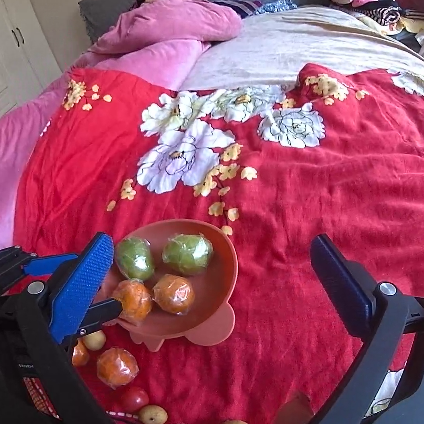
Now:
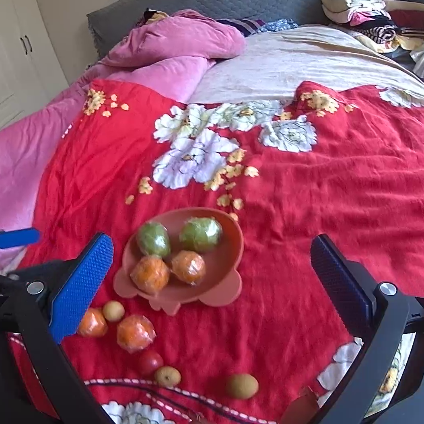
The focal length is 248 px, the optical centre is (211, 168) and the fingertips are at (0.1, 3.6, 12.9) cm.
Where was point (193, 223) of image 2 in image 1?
[177, 243]
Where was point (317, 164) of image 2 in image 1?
[327, 164]
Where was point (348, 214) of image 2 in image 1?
[365, 229]
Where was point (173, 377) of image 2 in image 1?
[158, 418]
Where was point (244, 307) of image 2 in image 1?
[238, 346]
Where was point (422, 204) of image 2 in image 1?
out of view
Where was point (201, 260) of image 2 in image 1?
[187, 287]
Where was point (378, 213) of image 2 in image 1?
[401, 228]
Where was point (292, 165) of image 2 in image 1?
[297, 164]
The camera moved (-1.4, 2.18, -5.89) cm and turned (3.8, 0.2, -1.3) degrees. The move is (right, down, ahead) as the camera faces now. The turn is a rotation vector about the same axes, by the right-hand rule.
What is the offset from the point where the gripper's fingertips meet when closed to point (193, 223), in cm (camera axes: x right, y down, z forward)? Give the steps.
In image 1: (177, 243)
Lens distortion: small
With the camera's turn undone = (177, 243) rotated by (-3.8, -0.2, 1.3) degrees = (173, 261)
Parallax in y = 261 - 223 = 38 px
Pixels from centre = 261 - 168 = 93 px
Depth = (focal length × move down - pixels from centre × move ahead) / parallax = (248 × 2.18 - 93 × (-5.89)) / 38 = (540.64 - (-547.77)) / 38 = 1088.41 / 38 = 28.6 cm
Right of the camera ≈ -2.1 cm
Down from the camera ≈ 6.6 cm
From the fingertips = (right, down, depth) - fingertips = (-2.1, 6.6, 28.6) - (0.1, 3.6, 12.9) = (-2.2, 3.0, 15.7) cm
Would closing now pinch that exact spot? no
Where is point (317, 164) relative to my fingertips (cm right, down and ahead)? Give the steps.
In image 1: (327, 164)
Lens distortion: noticeable, but triangulation still works here
With the camera's turn undone = (327, 164) rotated by (-3.8, -0.2, 1.3) degrees = (326, 183)
Parallax in y = 183 - 164 = 19 px
Pixels from centre = 183 - 168 = 15 px
Depth = (focal length × move down - pixels from centre × move ahead) / parallax = (248 × 2.18 - 15 × (-5.89)) / 19 = (540.64 - (-88.35)) / 19 = 628.99 / 19 = 33.1 cm
Right of the camera ≈ 15.2 cm
Down from the camera ≈ -0.5 cm
From the fingertips = (right, down, depth) - fingertips = (15.2, -0.5, 33.1) - (0.1, 3.6, 12.9) = (15.1, -4.1, 20.2) cm
Would closing now pinch that exact spot? no
